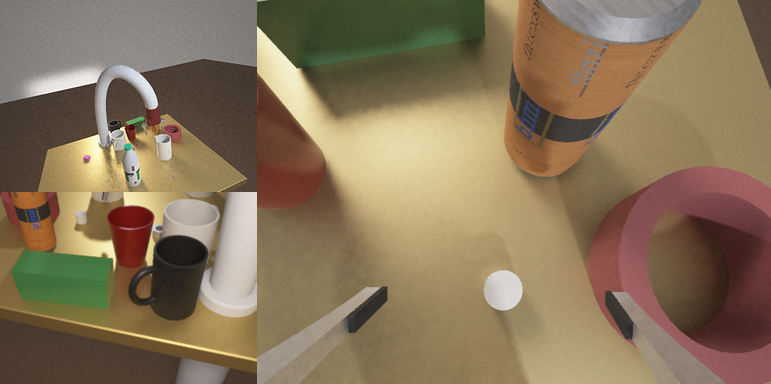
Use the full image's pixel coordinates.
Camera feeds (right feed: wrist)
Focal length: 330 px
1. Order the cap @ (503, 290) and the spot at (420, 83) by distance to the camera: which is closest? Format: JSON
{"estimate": "cap @ (503, 290)"}
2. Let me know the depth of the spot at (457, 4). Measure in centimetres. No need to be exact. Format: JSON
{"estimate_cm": 20}
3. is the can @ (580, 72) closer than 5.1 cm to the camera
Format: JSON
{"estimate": false}
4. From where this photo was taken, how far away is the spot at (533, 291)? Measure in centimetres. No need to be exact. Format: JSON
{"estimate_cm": 20}
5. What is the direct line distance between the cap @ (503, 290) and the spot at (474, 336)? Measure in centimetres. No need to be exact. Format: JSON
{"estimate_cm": 4}
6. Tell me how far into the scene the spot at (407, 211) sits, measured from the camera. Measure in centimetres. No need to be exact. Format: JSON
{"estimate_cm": 20}
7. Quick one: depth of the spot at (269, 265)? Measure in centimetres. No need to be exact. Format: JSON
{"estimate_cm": 19}
